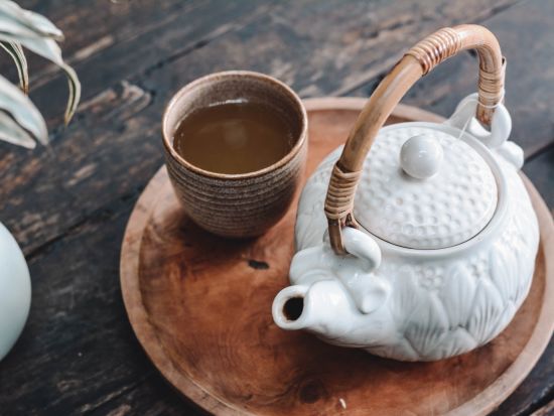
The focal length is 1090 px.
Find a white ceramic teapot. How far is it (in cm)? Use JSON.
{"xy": [415, 222], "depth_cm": 54.0}
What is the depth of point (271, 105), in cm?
65.5
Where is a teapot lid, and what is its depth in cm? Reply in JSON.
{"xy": [424, 188], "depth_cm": 54.6}
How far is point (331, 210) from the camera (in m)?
0.525
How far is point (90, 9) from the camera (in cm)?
84.0
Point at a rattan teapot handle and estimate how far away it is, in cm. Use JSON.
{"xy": [394, 95], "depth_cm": 50.0}
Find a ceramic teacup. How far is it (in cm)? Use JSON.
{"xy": [237, 189], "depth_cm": 59.8}
